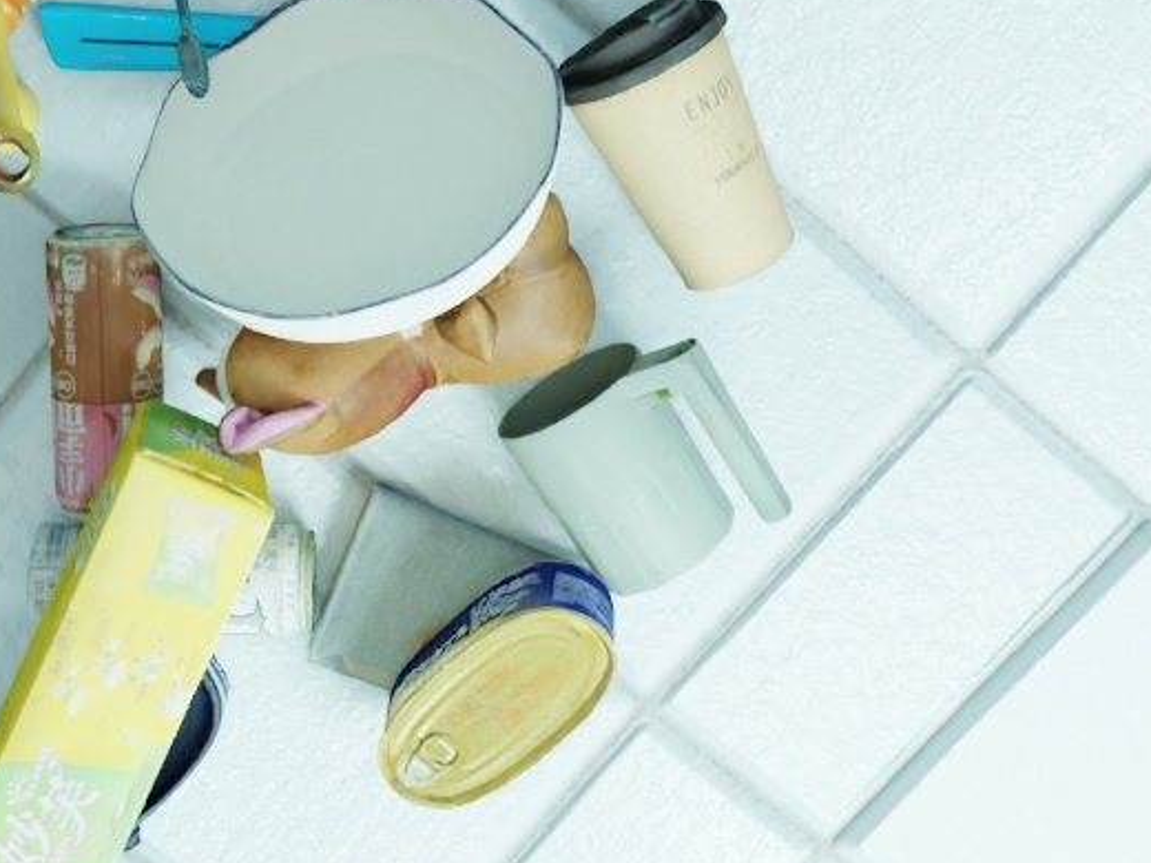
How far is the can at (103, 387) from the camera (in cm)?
103.3
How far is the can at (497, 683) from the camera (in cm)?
102.8
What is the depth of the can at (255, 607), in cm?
105.5
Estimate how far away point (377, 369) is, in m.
0.92
